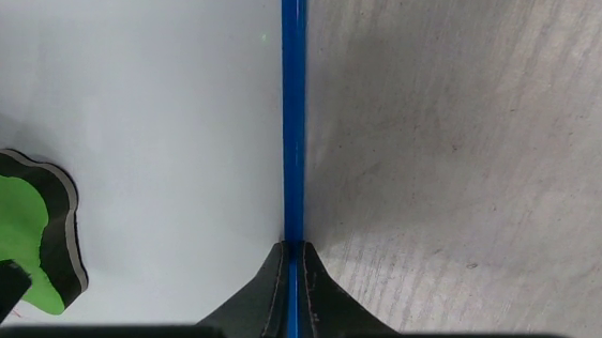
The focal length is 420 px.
> The whiteboard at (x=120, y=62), left or right of the fingertips, and how much?
Options: right: 58mm | left: 58mm
left: 58mm
> Give me the fingertip distance to the green eraser.
Options: 209mm | 105mm | 148mm
105mm
> How much approach distance remains between the fingertips and the whiteboard?
Options: 403mm | 44mm | 192mm | 92mm
44mm
